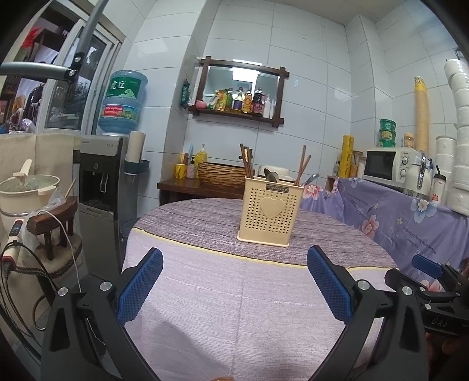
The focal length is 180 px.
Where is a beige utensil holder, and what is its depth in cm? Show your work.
Location: (271, 205)
Endpoints: (242, 208), (296, 216)
Size in pixels = sqrt((296 - 242)^2 + (216 - 208)^2) = 55 px
Actual size: about 12.9 cm
Depth = focal length * actual size / size in pixels = 180 * 12.9 / 55 = 42.2 cm
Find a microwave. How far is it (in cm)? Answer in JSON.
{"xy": [386, 166], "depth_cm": 83.3}
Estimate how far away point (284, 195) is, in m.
0.400
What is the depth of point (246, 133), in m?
1.407
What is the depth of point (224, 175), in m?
1.042
